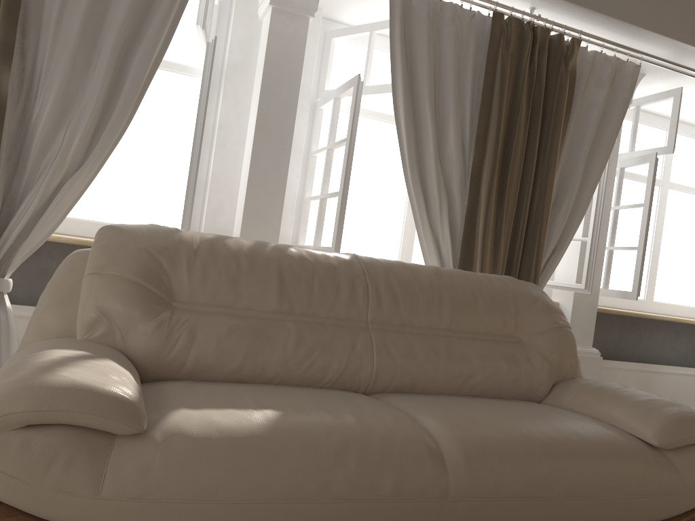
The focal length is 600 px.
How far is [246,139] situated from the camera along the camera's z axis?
336cm

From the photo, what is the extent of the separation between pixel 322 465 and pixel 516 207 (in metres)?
2.13

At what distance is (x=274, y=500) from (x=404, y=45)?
225cm

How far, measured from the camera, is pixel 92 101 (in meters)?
2.40

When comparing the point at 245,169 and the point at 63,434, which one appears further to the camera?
the point at 245,169

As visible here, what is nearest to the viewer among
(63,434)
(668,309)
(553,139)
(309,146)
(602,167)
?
(63,434)

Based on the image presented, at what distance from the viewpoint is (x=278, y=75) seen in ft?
9.97

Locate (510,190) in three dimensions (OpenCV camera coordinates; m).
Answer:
(0.83, -0.35, 3.07)

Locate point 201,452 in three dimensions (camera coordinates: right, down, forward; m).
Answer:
(-0.31, 0.41, 1.27)

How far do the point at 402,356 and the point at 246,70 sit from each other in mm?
2065

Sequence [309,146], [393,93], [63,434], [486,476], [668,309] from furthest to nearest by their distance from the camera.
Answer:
1. [668,309]
2. [309,146]
3. [393,93]
4. [486,476]
5. [63,434]

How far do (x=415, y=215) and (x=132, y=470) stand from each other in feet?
6.70

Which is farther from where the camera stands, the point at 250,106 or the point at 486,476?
the point at 250,106

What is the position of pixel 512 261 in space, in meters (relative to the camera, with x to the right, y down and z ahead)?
(0.85, 0.01, 3.11)

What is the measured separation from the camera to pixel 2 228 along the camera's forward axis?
240 cm

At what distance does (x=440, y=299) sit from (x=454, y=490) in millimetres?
825

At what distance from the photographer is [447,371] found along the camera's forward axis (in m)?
2.04

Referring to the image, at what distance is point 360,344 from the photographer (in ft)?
6.40

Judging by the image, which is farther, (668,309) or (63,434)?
(668,309)

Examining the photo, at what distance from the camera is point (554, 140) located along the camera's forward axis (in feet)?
10.2

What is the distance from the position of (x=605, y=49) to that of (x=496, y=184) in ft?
4.06

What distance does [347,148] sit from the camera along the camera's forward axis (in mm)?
2967

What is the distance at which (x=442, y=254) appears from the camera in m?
3.02
